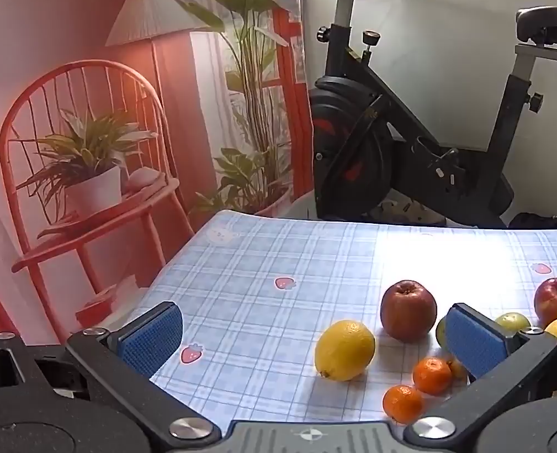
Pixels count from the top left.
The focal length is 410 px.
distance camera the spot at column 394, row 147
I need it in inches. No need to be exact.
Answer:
50 in
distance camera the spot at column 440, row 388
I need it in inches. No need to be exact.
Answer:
13 in
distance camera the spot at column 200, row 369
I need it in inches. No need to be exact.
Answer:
17 in
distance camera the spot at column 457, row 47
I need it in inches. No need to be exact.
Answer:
48 in
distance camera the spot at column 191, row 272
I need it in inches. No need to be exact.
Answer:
24 in
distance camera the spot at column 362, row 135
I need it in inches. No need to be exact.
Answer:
48 in
